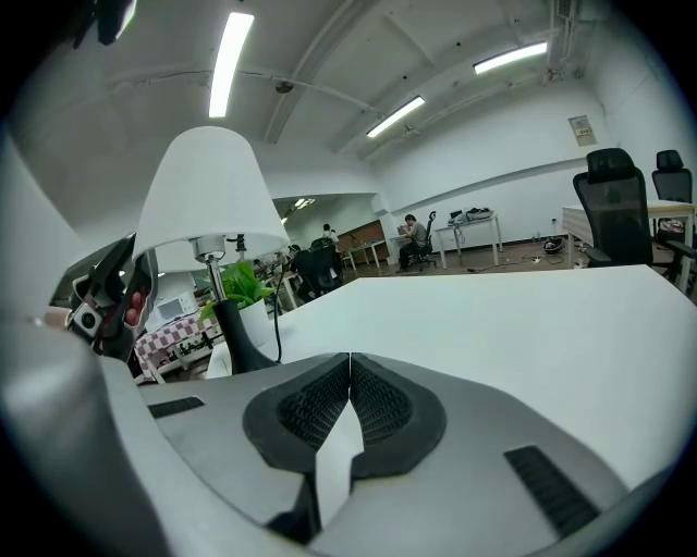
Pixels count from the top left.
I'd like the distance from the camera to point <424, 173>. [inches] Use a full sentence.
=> Relative to the camera, point <424, 173> sits at a depth of 136.5 in.
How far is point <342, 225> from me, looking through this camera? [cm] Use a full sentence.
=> Point <342, 225> lies at roughly 587.4 cm from the camera.
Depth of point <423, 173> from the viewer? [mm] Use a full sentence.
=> Point <423, 173> appears at a camera distance of 3482 mm.
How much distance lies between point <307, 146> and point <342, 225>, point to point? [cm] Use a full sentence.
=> The real-world distance between point <307, 146> and point <342, 225> is approximately 300.3 cm.
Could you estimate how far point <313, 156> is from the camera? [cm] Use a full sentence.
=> Point <313, 156> appears at a camera distance of 332.9 cm.
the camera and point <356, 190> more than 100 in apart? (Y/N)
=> Y
